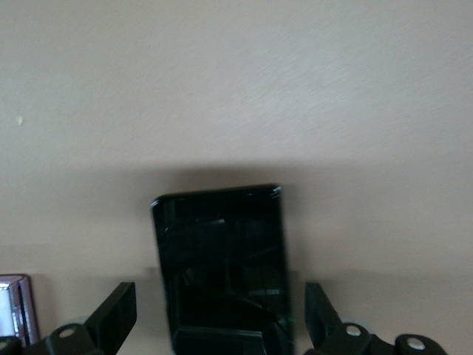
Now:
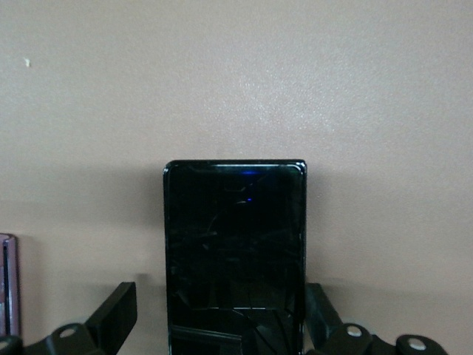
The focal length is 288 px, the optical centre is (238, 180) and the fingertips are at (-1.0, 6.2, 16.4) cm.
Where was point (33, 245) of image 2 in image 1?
[45, 281]
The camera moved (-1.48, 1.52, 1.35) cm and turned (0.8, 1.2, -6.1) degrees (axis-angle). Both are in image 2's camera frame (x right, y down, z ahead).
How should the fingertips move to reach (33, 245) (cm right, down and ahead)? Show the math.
Match in image 1: (45, 281)
Lens distortion: small
Without the rotation = (45, 281) rotated by (-0.8, -1.2, 6.1) degrees = (25, 265)
Disparity in y = 265 - 245 = 20 px
Pixels from centre = 265 - 180 = 85 px
Depth = (focal length · move down - pixels from centre · move ahead) / disparity = (288 · 1.52 - 85 · 1.35) / 20 = (437.76 - 114.75) / 20 = 323.01 / 20 = 16.2 cm
Right of the camera ≈ -11.7 cm
Down from the camera ≈ 3.7 cm
From the fingertips = (right, down, depth) - fingertips = (-11.7, 3.7, 16.2) - (-1.0, 6.2, 16.4) = (-10.7, -2.5, -0.2) cm
Between the fingers? no
